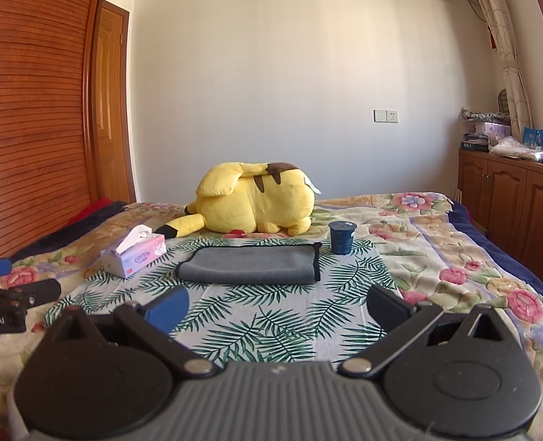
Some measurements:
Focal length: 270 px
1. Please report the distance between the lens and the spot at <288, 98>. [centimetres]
164.7 cm
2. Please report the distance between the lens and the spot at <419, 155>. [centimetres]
160.9 cm
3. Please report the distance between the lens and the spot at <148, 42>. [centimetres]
162.6 cm
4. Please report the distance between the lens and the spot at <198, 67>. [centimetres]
165.5 cm
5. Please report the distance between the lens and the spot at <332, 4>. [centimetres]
138.0 cm
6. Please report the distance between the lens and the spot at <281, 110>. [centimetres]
167.8 cm
